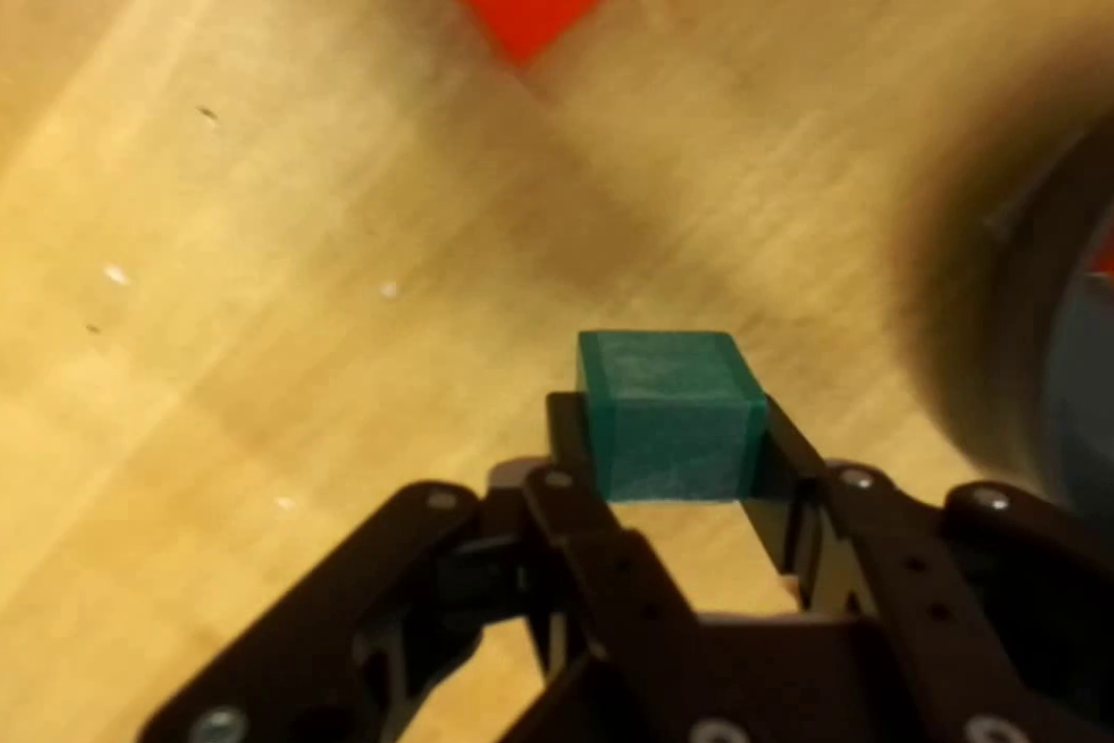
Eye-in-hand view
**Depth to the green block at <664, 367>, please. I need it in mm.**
161

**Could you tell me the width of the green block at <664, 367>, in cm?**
3.5

